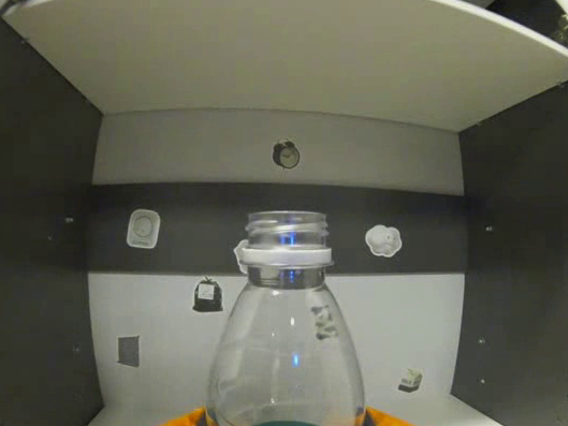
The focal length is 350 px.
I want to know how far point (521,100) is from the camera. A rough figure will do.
32 cm
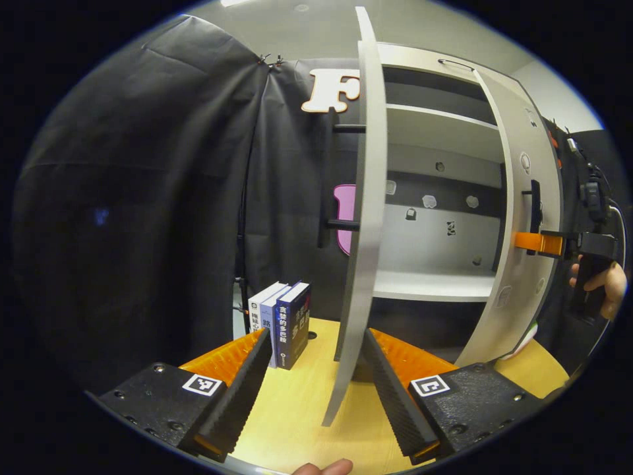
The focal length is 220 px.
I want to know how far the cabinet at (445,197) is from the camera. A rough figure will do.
58 cm
